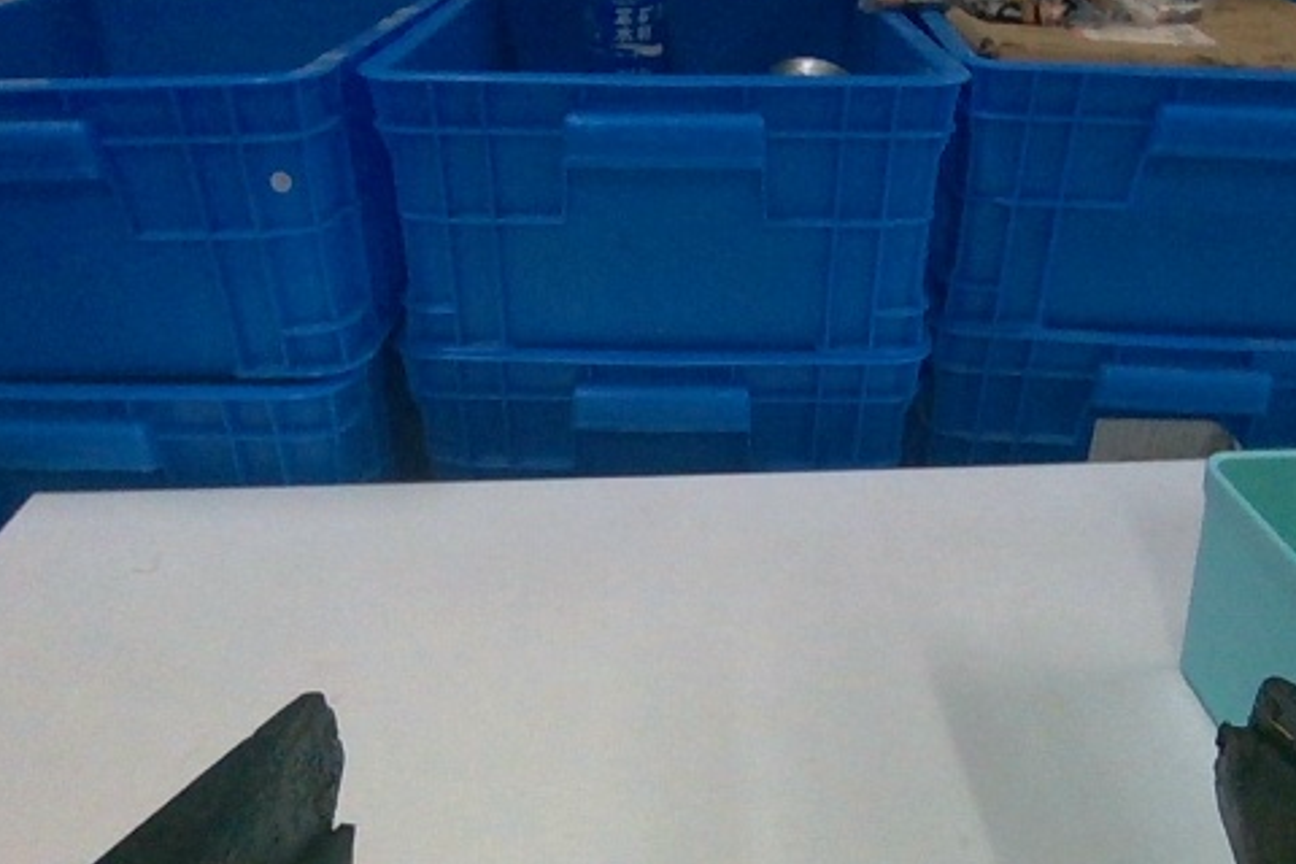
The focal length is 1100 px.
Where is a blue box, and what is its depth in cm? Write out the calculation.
Position in the image: (719, 203)
Opposite edges: (395, 159), (935, 159)
Span in pixels = 935 - 395 = 540 px
True span ≈ 28.6 cm
Distance = focal length * true span / span in pixels = 1100 * 28.6 / 540 = 58.3 cm
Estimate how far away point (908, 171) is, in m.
0.586
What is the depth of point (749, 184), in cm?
58.2
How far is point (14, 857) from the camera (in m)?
0.390
